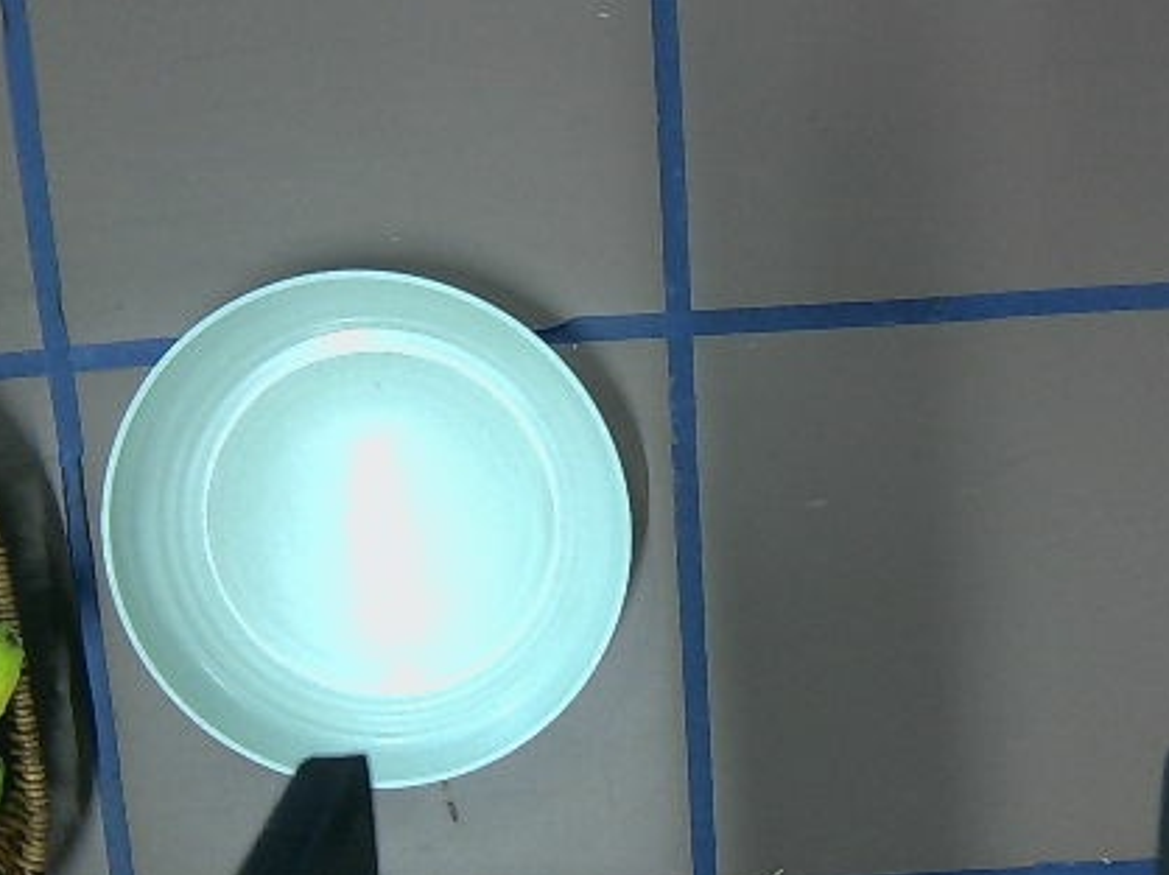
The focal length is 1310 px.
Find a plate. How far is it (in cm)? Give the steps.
Location: (364, 507)
Edge pixels: (104, 483), (629, 568)
Span in pixels = sqrt((629 - 104)^2 + (568 - 483)^2) = 532 px
Physical span ≈ 19.6 cm
Depth = focal length * physical span / span in pixels = 1310 * 19.6 / 532 = 48.3 cm
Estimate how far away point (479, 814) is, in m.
0.533
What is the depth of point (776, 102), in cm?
48.9
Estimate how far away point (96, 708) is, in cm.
52.3
